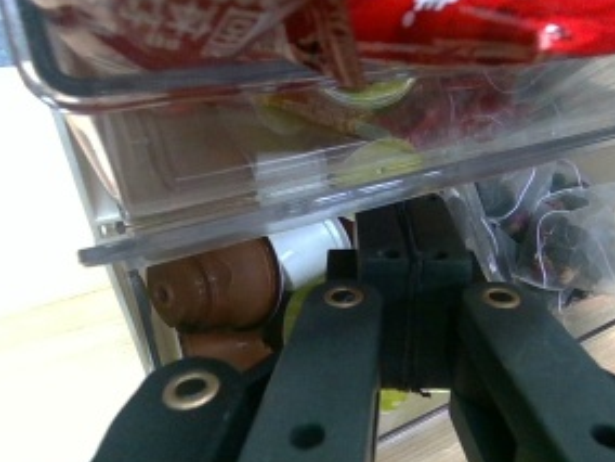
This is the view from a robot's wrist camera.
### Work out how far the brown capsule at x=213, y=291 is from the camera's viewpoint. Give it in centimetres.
17 centimetres, roughly.

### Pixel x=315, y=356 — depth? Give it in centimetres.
Maybe 6 centimetres.

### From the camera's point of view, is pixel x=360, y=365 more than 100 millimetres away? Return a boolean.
false

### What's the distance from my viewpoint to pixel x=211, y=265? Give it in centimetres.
The depth is 17 centimetres.

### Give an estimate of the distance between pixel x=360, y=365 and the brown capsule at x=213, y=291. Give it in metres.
Straight line: 0.12 metres.

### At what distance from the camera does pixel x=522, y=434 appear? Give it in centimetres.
Its depth is about 5 centimetres.

